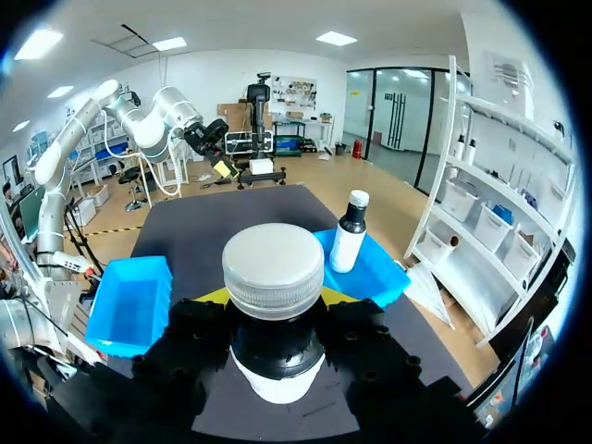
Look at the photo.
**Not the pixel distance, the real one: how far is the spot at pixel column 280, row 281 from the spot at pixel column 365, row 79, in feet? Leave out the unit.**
16.7

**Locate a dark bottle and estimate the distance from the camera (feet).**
column 348, row 231, 1.3 feet

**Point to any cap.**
column 274, row 266

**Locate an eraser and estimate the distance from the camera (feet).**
not in view

